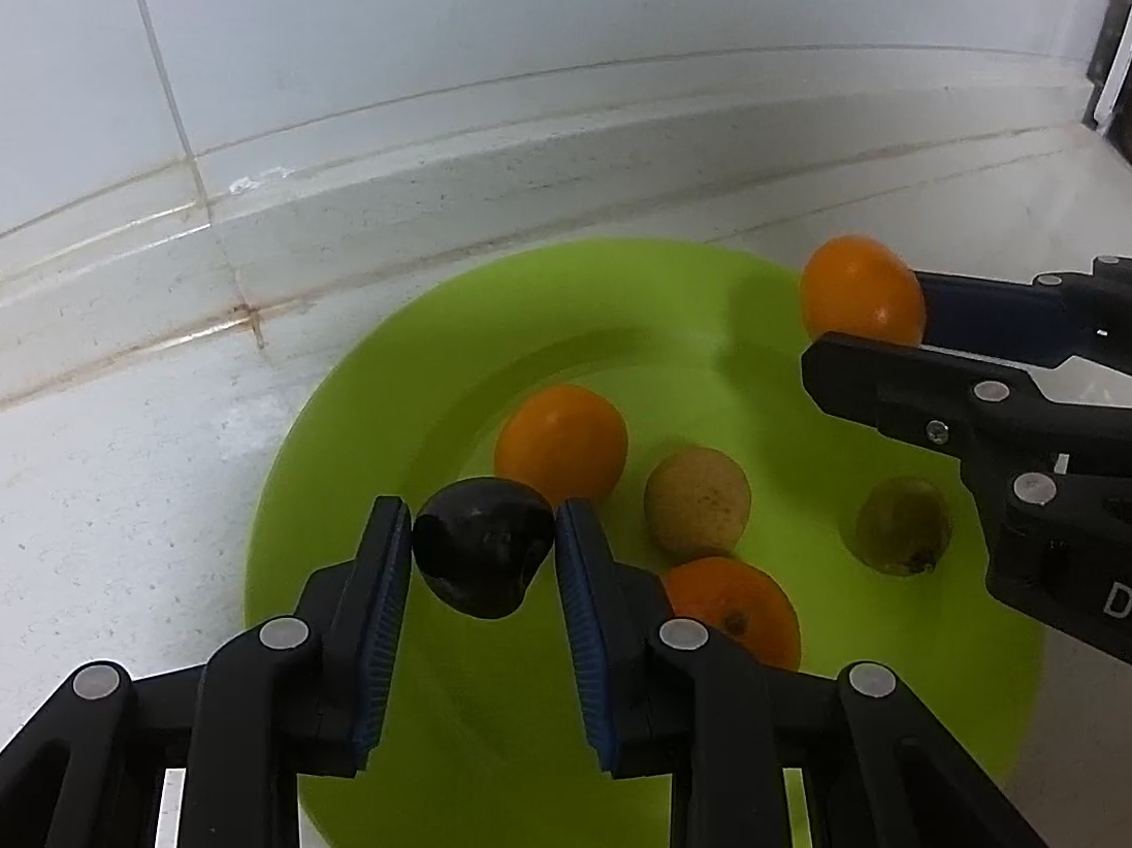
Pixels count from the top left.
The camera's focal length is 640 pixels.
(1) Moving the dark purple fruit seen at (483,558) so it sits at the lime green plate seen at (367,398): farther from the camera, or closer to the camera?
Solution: Farther
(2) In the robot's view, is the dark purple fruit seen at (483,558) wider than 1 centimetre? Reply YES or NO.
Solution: YES
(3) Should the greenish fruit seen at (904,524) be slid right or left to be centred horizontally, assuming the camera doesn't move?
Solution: Left
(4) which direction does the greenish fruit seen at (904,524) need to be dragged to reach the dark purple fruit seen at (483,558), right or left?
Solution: Left
